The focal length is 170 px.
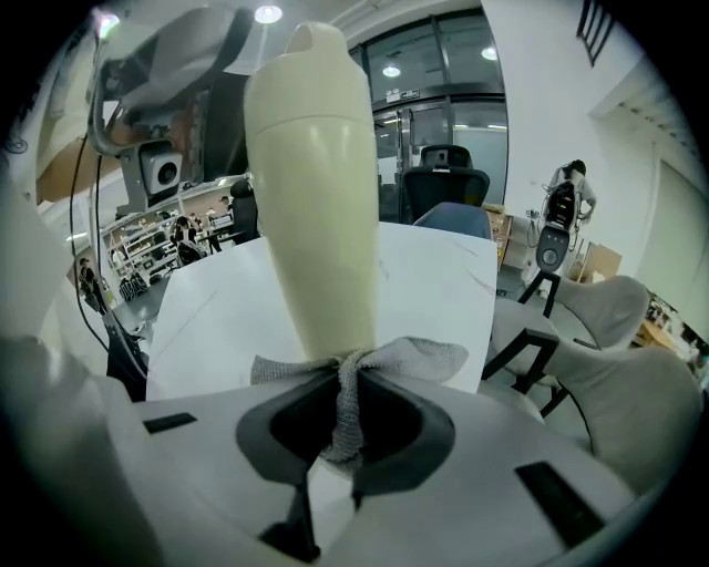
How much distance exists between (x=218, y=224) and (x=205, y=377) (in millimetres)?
2745

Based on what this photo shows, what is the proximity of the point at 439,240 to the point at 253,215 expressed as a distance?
1.550 m

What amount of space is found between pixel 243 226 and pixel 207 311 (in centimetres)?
157.2

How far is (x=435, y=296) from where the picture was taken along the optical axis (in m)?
0.206

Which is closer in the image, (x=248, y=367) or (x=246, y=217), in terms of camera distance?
(x=248, y=367)

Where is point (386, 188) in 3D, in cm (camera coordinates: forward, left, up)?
(318.3, -73.7, 208.4)

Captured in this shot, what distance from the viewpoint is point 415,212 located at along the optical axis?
1.035m

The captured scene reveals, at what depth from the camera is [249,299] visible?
0.229 meters

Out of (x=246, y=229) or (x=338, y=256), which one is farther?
(x=246, y=229)

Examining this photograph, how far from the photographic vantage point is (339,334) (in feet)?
0.360

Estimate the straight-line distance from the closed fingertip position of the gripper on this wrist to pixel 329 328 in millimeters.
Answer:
27

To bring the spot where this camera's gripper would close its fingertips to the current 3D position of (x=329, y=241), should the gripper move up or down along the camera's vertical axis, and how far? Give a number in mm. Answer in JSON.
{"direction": "up", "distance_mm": 78}

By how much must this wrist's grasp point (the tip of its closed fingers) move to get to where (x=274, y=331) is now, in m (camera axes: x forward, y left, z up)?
(0.067, 0.079, 0.004)

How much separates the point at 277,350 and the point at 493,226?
101.75 inches

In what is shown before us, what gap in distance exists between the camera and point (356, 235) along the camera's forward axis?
0.093 metres

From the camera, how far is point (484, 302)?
181mm

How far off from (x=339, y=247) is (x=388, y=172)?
3.768 metres

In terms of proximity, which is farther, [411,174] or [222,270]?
[411,174]

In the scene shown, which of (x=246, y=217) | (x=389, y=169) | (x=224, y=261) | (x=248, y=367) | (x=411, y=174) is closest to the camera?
(x=248, y=367)

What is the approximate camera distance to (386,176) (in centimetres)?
304.5

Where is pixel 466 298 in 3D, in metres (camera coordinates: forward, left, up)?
(0.194, -0.152, -0.014)

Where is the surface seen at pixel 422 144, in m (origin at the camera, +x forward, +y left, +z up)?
(2.277, -1.262, 2.527)

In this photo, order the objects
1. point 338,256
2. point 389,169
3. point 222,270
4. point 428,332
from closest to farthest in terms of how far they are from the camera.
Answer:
point 338,256 → point 428,332 → point 222,270 → point 389,169

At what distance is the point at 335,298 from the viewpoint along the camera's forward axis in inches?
4.04

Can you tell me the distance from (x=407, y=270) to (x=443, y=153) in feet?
2.932

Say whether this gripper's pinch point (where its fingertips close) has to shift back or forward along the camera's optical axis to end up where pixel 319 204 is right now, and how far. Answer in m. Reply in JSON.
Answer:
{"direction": "back", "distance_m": 0.026}

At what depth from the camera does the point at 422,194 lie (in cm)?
91.3
